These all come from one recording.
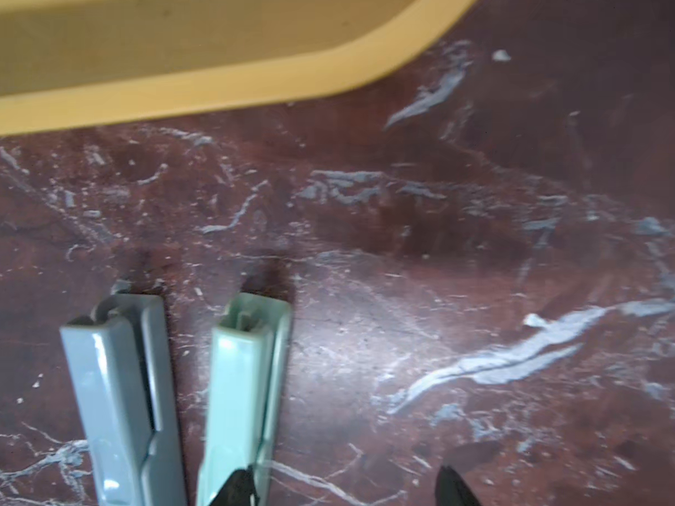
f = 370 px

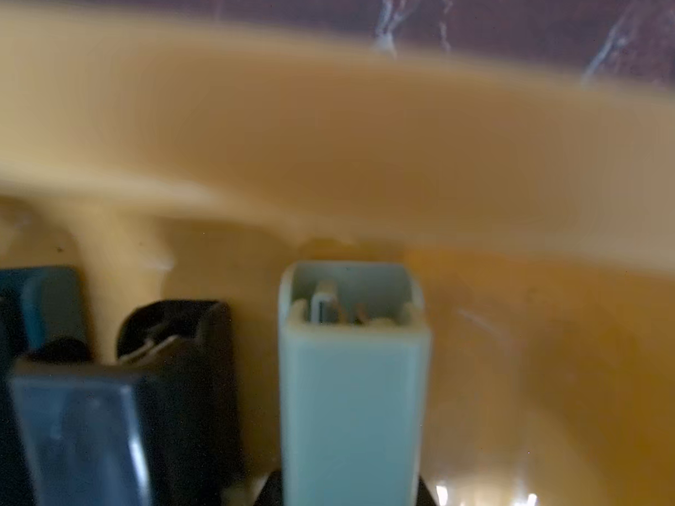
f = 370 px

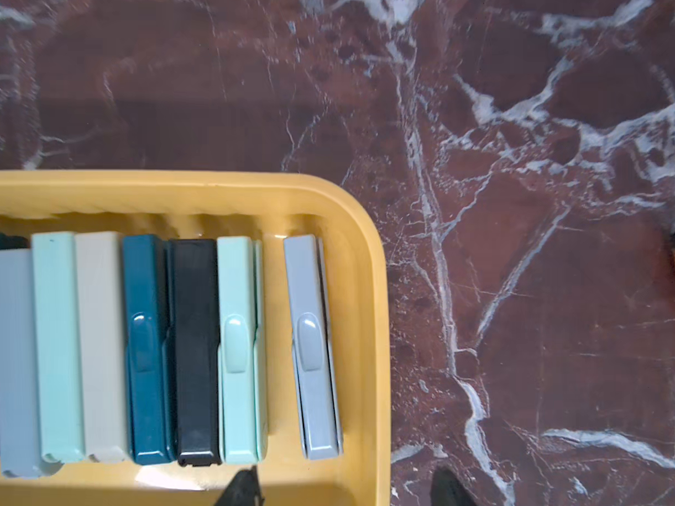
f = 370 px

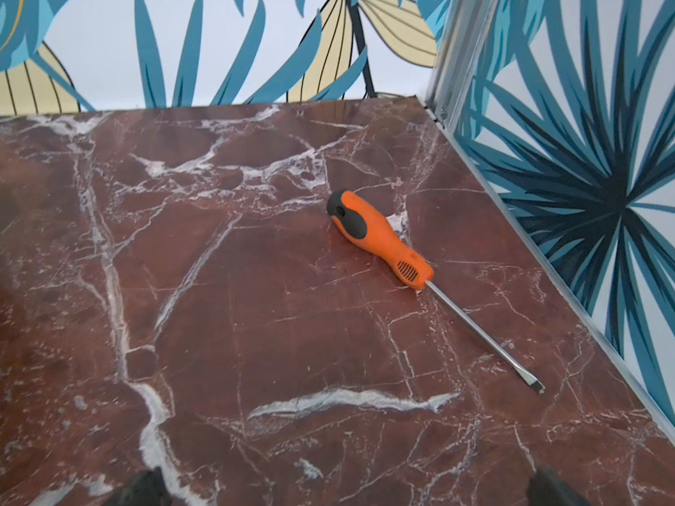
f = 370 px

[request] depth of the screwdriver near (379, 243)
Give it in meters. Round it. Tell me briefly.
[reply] Approximately 0.29 m.
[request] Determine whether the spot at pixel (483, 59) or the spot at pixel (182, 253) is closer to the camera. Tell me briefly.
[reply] The spot at pixel (182, 253) is nearer the lens.
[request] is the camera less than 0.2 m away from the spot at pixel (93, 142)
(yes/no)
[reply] No.
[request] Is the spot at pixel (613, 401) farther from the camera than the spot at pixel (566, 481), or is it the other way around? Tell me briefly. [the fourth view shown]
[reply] It would be the spot at pixel (613, 401).
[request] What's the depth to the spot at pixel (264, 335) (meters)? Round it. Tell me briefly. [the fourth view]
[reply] Depth: 0.25 m.
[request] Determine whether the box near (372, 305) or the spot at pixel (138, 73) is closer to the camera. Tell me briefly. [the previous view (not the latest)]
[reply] The box near (372, 305) is closest.
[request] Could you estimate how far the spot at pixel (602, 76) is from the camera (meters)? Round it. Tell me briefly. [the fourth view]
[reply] Roughly 0.32 m.
